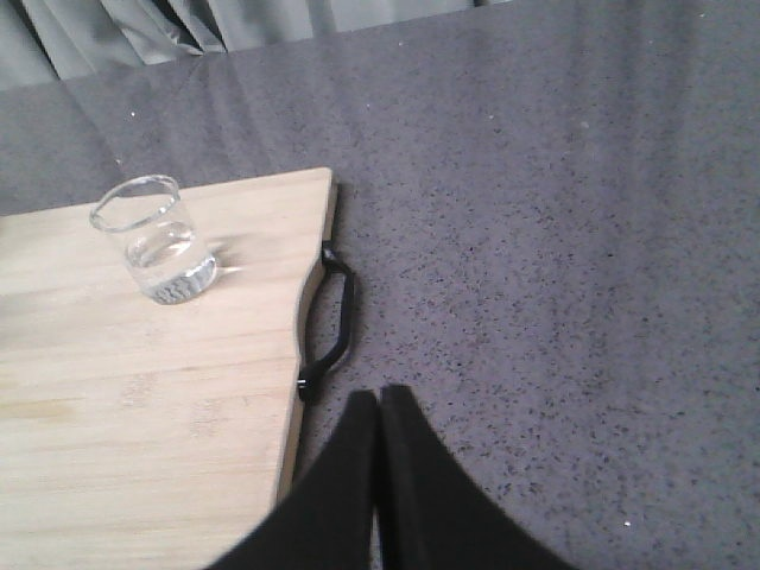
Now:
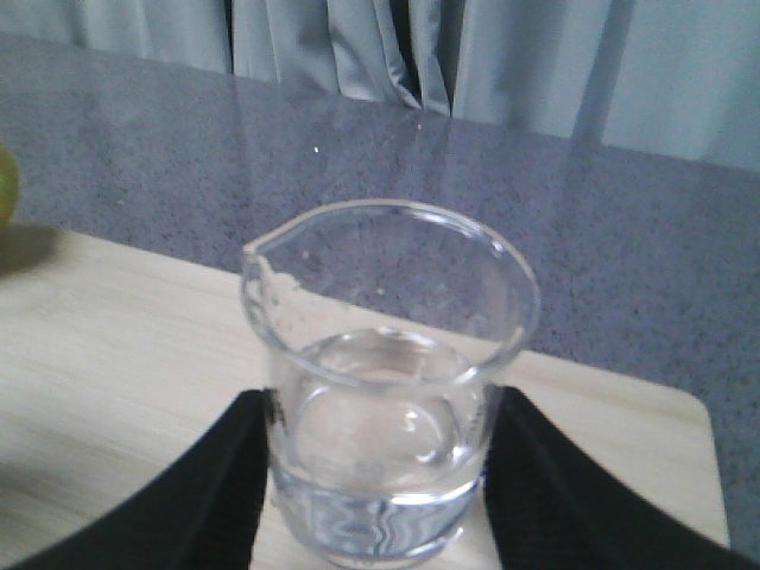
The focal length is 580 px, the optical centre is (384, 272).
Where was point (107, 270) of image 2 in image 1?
[23, 226]
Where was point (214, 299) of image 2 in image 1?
[85, 217]
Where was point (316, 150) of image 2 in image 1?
[133, 114]
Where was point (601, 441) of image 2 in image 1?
[277, 201]
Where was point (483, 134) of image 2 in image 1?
[250, 58]
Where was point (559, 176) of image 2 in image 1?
[299, 70]
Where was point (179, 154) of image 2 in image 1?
[42, 153]
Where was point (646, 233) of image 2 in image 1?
[345, 90]
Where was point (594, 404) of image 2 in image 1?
[277, 188]
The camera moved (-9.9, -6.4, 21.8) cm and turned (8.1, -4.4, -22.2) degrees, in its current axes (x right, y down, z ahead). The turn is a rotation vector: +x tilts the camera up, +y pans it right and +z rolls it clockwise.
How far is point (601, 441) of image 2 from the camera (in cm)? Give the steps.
Same point in image 1: (277, 201)
Lens distortion: small
Without the rotation = (277, 201) rotated by (-8.1, 4.4, 22.2) degrees = (341, 256)
Disparity in x = 341 - 601 = -260 px
Pixels from centre = 341 - 384 = -43 px
Depth = (focal length * move right - pixels from centre * move ahead) / disparity = (580 * (-9.9) - (-43) * 21.8) / (-260) = (-5742 - (-937.4)) / (-260) = -4804.6 / (-260) = 18.5 cm
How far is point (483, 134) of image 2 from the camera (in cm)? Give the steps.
Same point in image 1: (250, 58)
Lens distortion: small
Without the rotation = (250, 58) rotated by (-8.1, 4.4, 22.2) degrees = (370, 123)
Disparity in x = 370 - 483 = -113 px
Pixels from centre = 370 - 384 = -14 px
Depth = (focal length * move right - pixels from centre * move ahead) / disparity = (580 * (-9.9) - (-14) * 21.8) / (-113) = (-5742 - (-305.2)) / (-113) = -5436.8 / (-113) = 48.1 cm
